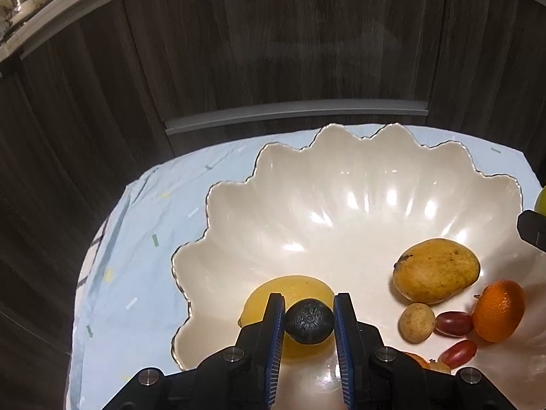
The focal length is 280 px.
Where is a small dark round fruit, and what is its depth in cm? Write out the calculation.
Position in the image: (309, 322)
Endpoints: (309, 298), (309, 345)
Size in pixels = 345 − 298 = 47 px
Actual size ≈ 2.0 cm
Depth = focal length × actual size / size in pixels = 280 × 2.0 / 47 = 11.9 cm
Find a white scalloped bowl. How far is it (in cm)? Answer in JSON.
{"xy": [357, 203], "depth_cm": 25.4}
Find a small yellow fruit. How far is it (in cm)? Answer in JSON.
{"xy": [417, 322], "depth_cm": 17.4}
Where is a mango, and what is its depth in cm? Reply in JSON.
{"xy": [438, 269], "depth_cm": 18.3}
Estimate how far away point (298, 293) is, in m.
0.161
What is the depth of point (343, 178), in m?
0.252
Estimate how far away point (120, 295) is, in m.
0.216
